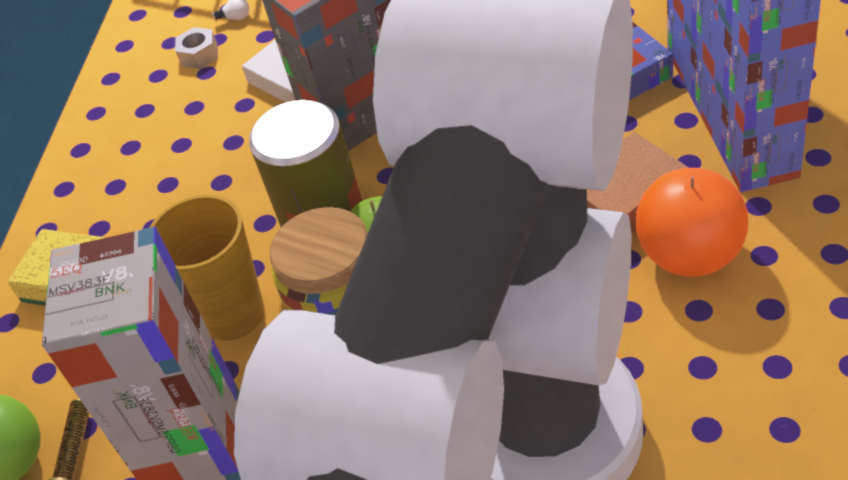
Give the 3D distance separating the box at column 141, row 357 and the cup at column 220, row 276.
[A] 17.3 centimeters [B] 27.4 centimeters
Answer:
[A] 17.3 centimeters
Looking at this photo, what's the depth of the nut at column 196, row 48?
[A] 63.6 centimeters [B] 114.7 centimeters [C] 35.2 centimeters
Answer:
[B] 114.7 centimeters
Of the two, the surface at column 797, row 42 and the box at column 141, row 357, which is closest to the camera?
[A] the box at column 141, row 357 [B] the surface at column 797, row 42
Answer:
[A] the box at column 141, row 357
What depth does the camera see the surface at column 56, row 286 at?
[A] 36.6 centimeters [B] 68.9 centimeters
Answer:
[B] 68.9 centimeters
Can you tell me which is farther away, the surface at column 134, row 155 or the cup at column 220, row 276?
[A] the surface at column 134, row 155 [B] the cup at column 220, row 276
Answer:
[A] the surface at column 134, row 155
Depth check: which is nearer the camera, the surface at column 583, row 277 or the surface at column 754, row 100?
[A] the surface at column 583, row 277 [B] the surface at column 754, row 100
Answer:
[A] the surface at column 583, row 277
